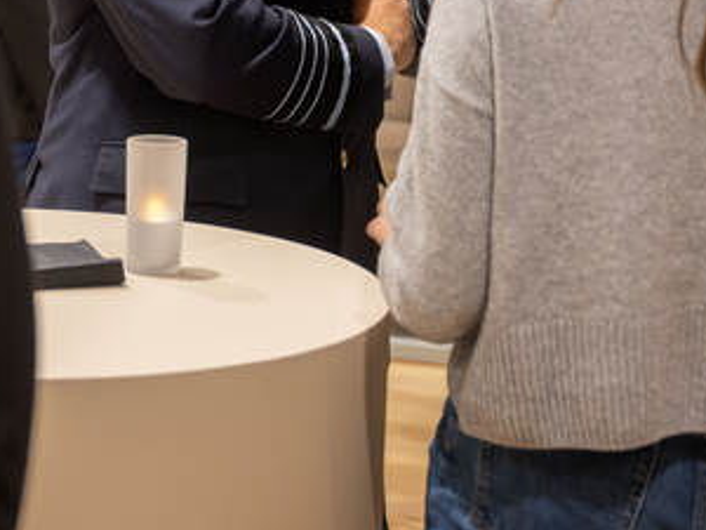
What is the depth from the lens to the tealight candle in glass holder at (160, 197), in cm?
201.2
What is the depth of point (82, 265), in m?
1.95
